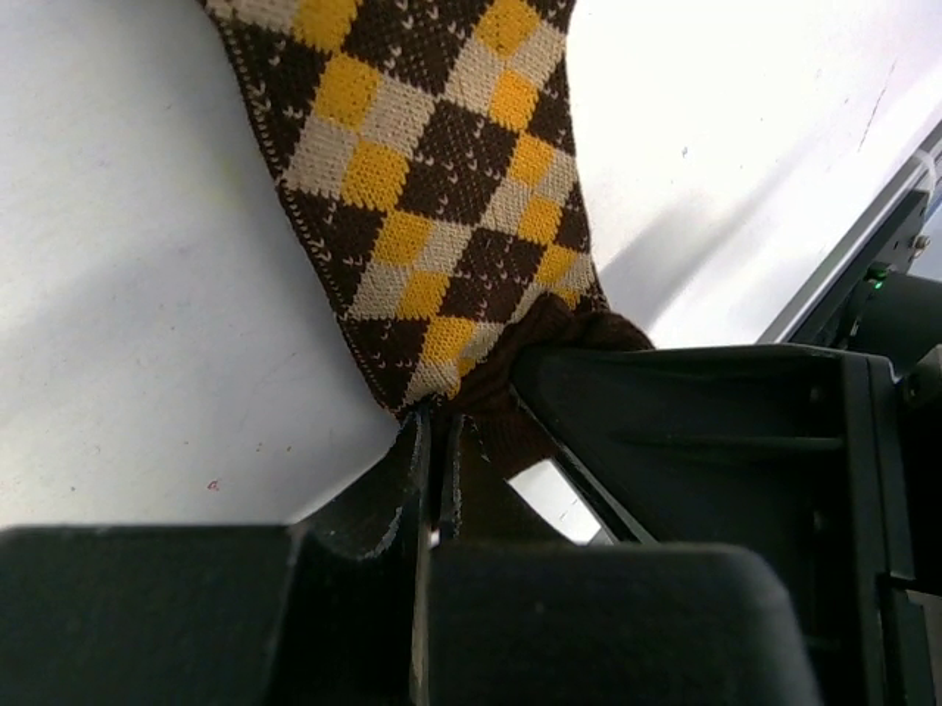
From the fingertips, the distance to the brown-and-yellow checkered sock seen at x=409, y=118 comes to 74 mm.
